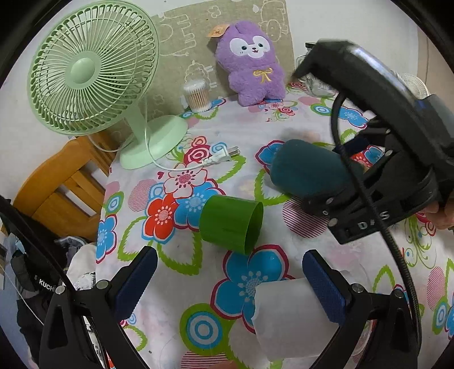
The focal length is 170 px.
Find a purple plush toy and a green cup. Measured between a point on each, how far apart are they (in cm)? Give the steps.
Purple plush toy: pixel (252, 65), depth ≈ 28.7 cm
Green cup: pixel (231, 224), depth ≈ 14.4 cm
Gap in the image plane ≈ 30.4 cm
Depth gap = 28.7 - 14.4 = 14.3 cm
Total distance = √(gap in the image plane² + depth gap²) = √(30.4² + 14.3²) = 33.6 cm
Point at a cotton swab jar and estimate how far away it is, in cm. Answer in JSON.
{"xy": [197, 95], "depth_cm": 35.2}
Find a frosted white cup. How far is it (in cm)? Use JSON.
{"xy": [289, 318], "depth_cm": 8.1}
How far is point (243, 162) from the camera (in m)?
0.250
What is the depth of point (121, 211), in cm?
25.0
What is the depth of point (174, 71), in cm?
32.7
